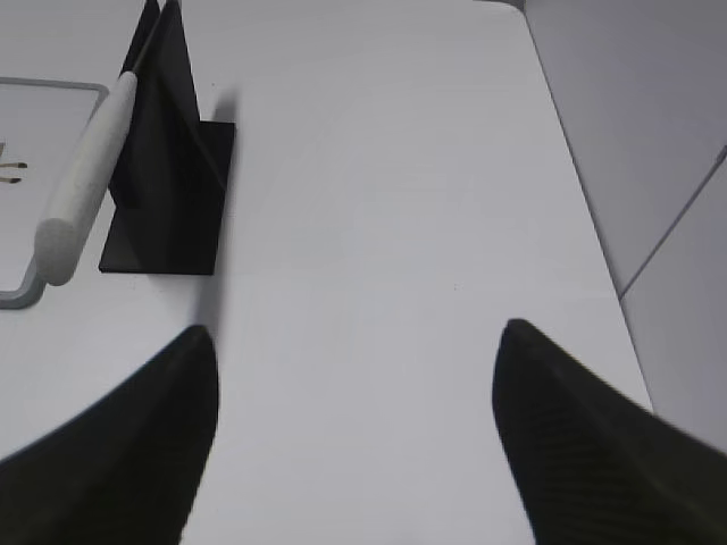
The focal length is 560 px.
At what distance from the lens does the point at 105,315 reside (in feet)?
1.227

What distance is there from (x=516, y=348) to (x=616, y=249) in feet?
1.199

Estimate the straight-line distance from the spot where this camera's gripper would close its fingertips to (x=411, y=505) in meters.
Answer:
0.240

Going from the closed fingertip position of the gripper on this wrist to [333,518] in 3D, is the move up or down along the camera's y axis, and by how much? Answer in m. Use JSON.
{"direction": "down", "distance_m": 0.126}

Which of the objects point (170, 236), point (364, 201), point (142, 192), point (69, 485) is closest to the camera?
point (69, 485)

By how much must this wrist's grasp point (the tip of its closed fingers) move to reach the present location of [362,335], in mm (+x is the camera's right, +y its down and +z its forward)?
(-1, 33, 263)

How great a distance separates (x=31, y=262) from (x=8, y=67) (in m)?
0.224

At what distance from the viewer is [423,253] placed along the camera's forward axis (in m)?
0.430

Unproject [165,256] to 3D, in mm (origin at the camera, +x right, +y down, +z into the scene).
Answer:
(-141, 3, 393)

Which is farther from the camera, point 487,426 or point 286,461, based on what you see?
point 487,426

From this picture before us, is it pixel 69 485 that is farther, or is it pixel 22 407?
pixel 22 407

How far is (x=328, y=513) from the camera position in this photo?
0.319 m

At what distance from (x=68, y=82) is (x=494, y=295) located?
0.403m

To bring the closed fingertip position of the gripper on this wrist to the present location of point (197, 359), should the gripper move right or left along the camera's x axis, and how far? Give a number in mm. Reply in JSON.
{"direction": "left", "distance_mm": 30}

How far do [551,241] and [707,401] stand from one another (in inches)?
6.42

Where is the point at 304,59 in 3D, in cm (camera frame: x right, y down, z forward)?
(-5.9, -18.9, 55.0)

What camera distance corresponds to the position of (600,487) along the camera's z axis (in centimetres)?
7.6

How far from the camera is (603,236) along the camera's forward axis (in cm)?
45.1

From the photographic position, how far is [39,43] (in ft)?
1.707

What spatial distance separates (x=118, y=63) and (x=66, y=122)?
0.293 feet

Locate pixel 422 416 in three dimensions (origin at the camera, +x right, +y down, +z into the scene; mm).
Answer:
(36, 105, 357)

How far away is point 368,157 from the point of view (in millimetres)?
483

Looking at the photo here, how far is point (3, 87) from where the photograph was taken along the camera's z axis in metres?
0.476

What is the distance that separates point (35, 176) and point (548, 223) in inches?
15.86

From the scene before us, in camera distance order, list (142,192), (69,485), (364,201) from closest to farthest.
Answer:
1. (69,485)
2. (142,192)
3. (364,201)

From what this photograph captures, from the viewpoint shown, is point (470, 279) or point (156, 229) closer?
point (156, 229)

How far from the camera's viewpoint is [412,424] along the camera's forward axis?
353mm
